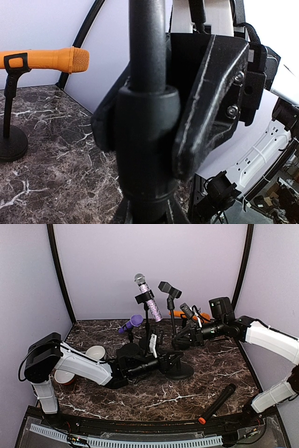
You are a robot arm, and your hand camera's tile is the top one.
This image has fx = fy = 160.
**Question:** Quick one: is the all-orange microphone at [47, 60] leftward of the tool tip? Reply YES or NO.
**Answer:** YES

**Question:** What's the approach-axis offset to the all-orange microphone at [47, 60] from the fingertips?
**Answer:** About 0.173m along the axis.

